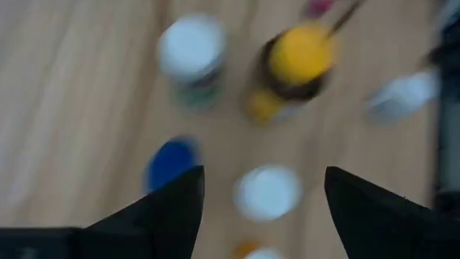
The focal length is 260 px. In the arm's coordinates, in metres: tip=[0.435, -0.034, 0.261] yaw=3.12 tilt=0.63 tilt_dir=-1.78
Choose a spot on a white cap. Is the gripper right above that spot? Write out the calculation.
White cap: at (268, 189)
Where the gripper would land: (229, 198)
Gap right in the picture ≈ 0.028 m
Gap up in the picture ≈ 0.005 m
Picture right, in the arm's axes = (cos(yaw), sin(yaw)) = (cos(3.12), sin(3.12)) = (-1.000, 0.022)
Picture up, in the arm's axes = (-sin(yaw), cos(yaw)) = (-0.022, -1.000)
Move = gap right × picture right + gap up × picture up = 0.028 × (-1.000, 0.022) + 0.005 × (-0.022, -1.000) = (-0.028, -0.004) m
Goal = tip + move = (0.435, -0.034) + (-0.028, -0.004) = (0.407, -0.038) m
Distance to move = √((-0.028)² + (-0.004)²) = 0.028 m
Lined up (within 0.02 m)? 0.028 ≥ 0.02, so no
